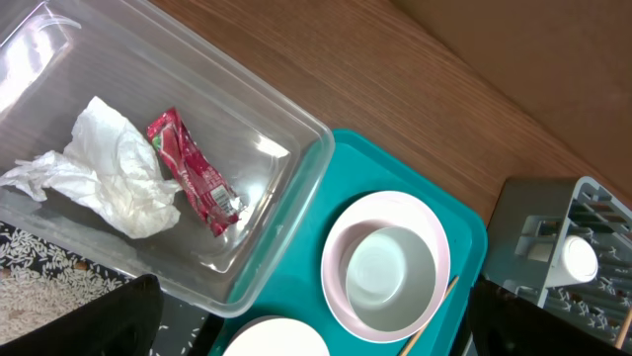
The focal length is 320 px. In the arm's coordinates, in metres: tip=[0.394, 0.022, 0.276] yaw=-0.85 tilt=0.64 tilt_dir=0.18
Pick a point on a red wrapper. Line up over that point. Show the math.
Red wrapper: at (213, 199)
Where the gripper would land: (227, 230)
Gap right in the picture ~ -0.014 m
Gap up in the picture ~ 0.031 m
Picture right, in the arm's axes = (cos(yaw), sin(yaw)) = (cos(-0.85), sin(-0.85)) = (0.660, -0.751)
Picture up, in the arm's axes = (-sin(yaw), cos(yaw)) = (0.751, 0.660)
Move = gap right * picture right + gap up * picture up = -0.014 * (0.660, -0.751) + 0.031 * (0.751, 0.660) = (0.014, 0.031) m
New position = tip + move = (0.394, 0.022) + (0.014, 0.031) = (0.408, 0.053) m
Length of the move = sqrt(0.014**2 + 0.031**2) = 0.034 m
Lined up before the move (within 0.02 m)? 0.034 >= 0.02, so no
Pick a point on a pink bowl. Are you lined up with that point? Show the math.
Pink bowl: at (387, 209)
Where the gripper would land: (227, 230)
Gap right in the picture ~ 0.202 m
Gap up in the picture ~ 0.022 m
Picture right, in the arm's axes = (cos(yaw), sin(yaw)) = (cos(-0.85), sin(-0.85)) = (0.660, -0.751)
Picture up, in the arm's axes = (-sin(yaw), cos(yaw)) = (0.751, 0.660)
Move = gap right * picture right + gap up * picture up = 0.202 * (0.660, -0.751) + 0.022 * (0.751, 0.660) = (0.150, -0.137) m
New position = tip + move = (0.394, 0.022) + (0.150, -0.137) = (0.544, -0.115) m
Length of the move = sqrt(0.150**2 + (-0.137)**2) = 0.203 m
Lined up (within 0.02 m)? 0.203 >= 0.02, so no
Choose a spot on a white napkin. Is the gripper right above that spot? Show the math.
White napkin: at (104, 173)
Where the gripper would land: (227, 230)
Gap right in the picture ~ -0.110 m
Gap up in the picture ~ 0.052 m
Picture right, in the arm's axes = (cos(yaw), sin(yaw)) = (cos(-0.85), sin(-0.85)) = (0.660, -0.751)
Picture up, in the arm's axes = (-sin(yaw), cos(yaw)) = (0.751, 0.660)
Move = gap right * picture right + gap up * picture up = -0.110 * (0.660, -0.751) + 0.052 * (0.751, 0.660) = (-0.034, 0.117) m
New position = tip + move = (0.394, 0.022) + (-0.034, 0.117) = (0.360, 0.139) m
Length of the move = sqrt((-0.034)**2 + 0.117**2) = 0.122 m
Lined up (within 0.02 m)? 0.122 >= 0.02, so no
